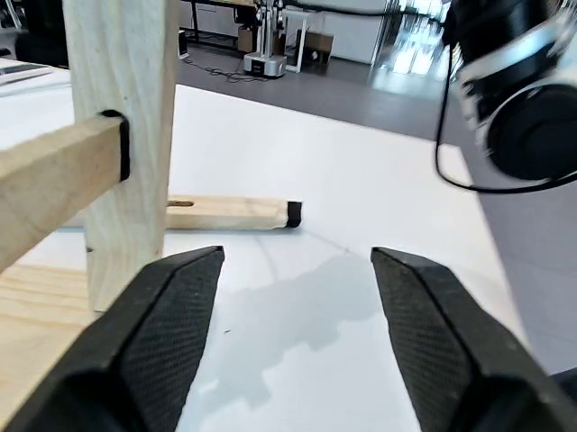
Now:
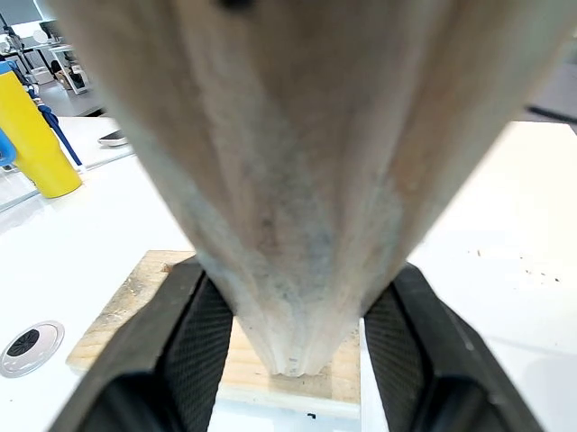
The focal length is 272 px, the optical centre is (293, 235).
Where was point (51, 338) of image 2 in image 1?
out of view
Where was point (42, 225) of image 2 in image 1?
out of view
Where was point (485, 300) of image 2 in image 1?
[329, 313]
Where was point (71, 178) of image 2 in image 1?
out of view
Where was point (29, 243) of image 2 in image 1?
out of view
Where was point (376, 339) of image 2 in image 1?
on the gripper
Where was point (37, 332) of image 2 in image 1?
out of view
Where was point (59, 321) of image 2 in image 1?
out of view
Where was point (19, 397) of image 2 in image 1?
out of view
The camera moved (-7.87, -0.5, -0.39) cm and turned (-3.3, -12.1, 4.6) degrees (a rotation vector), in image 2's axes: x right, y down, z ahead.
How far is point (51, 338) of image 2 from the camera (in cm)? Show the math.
Same point in image 1: out of view, so can't triangulate
Estimated depth ≈ 22.3 cm
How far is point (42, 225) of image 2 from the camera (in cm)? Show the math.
Same point in image 1: out of view, so can't triangulate
Estimated depth ≈ 33.9 cm
